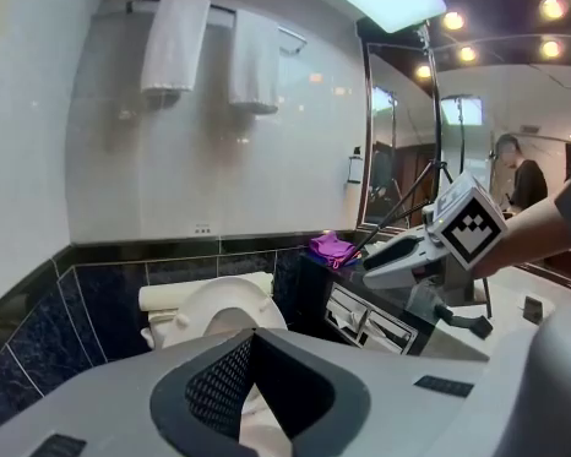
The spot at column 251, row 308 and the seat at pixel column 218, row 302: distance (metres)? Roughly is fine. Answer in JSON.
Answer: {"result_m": 0.08}
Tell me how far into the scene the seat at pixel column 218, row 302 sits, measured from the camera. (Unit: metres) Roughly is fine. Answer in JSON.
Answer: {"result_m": 0.40}
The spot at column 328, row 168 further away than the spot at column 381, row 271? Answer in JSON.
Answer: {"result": true}
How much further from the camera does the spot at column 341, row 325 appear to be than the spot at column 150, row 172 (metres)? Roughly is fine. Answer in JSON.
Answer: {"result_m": 0.16}
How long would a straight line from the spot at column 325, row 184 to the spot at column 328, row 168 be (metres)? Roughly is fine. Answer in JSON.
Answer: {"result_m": 0.07}
